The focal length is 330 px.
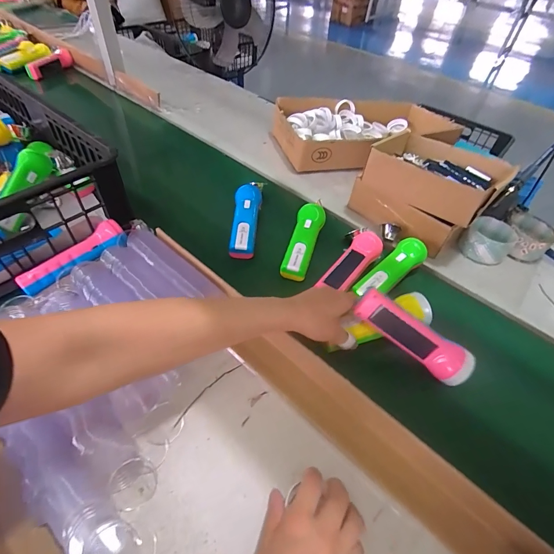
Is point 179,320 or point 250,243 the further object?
point 250,243

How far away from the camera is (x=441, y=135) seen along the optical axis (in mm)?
775

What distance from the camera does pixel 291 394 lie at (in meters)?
0.41

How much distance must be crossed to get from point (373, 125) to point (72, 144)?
0.72 m

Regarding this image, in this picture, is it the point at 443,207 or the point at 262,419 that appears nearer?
the point at 262,419

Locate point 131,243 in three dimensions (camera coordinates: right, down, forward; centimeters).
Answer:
(-22.8, -5.3, 51.6)

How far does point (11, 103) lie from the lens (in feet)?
2.23

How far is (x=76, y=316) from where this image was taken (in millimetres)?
268

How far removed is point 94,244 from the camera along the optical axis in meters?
0.50

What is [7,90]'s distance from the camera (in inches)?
24.93

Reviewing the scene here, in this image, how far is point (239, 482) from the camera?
0.35 meters

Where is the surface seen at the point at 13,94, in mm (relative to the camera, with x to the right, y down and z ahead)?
(-499, -346, 625)

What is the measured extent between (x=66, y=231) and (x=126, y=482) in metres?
0.36

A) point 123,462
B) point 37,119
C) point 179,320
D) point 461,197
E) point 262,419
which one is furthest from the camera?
point 37,119

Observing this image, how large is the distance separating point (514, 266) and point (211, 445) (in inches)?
23.64

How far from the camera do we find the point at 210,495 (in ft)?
1.13

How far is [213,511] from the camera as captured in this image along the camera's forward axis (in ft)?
1.10

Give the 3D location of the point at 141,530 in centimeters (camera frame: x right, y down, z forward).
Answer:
(-13.1, 24.4, 31.7)

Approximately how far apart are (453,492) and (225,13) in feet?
4.61

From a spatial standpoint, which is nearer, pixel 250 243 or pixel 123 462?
pixel 123 462

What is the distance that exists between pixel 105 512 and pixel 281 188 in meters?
0.62

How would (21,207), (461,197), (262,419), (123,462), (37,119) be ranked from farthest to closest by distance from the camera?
(37,119) → (461,197) → (21,207) → (262,419) → (123,462)

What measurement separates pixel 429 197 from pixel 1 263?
2.166 feet
